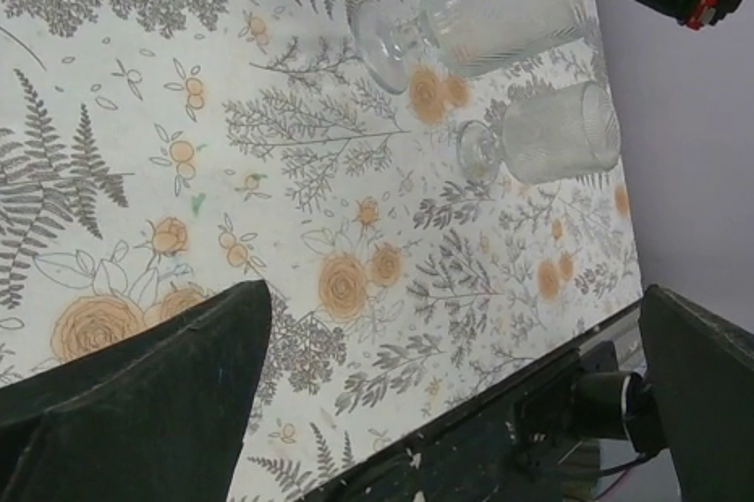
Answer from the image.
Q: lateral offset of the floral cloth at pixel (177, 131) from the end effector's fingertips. Maybe 14.4 centimetres left.
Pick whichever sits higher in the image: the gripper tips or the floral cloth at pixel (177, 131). In the image, the floral cloth at pixel (177, 131) appears higher than the gripper tips.
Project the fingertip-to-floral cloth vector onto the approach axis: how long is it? I'd say 15.7 centimetres.
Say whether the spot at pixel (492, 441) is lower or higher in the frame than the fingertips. In the frame, the spot at pixel (492, 441) appears lower than the fingertips.
